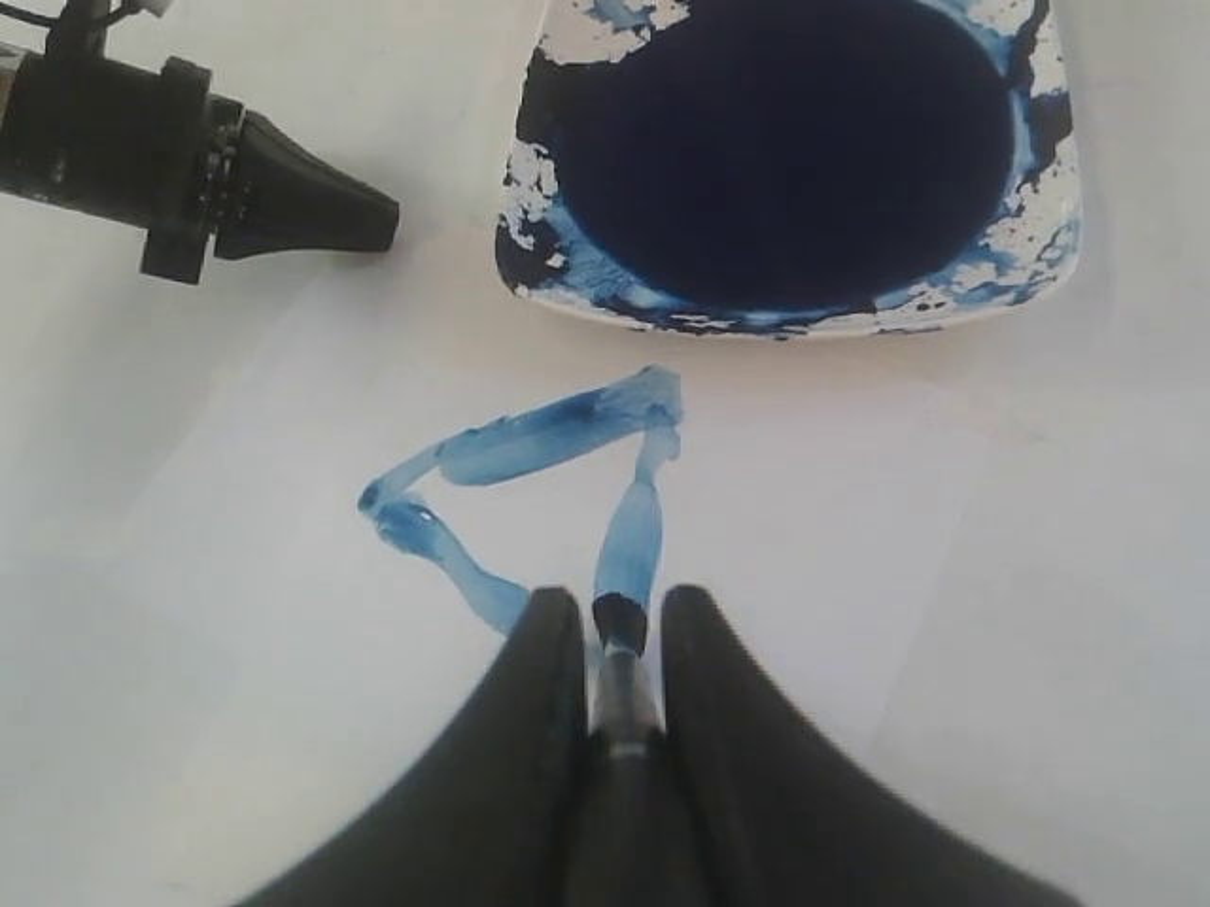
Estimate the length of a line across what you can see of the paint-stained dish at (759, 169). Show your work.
Physical size: about 24.2 cm
Edges: (507, 169), (1076, 169)
Size in the image = 1076 - 507 = 569 px
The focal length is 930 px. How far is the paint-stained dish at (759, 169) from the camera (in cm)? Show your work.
Depth = focal length * physical size / size in the image = 930 * 24.2 / 569 = 39.6 cm
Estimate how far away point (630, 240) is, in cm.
40.9
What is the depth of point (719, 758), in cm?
7.9
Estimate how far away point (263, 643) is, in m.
0.349
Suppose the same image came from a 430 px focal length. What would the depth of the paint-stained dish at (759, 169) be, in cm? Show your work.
Depth = focal length * physical size / size in the image = 430 * 24.2 / 569 = 18.3 cm
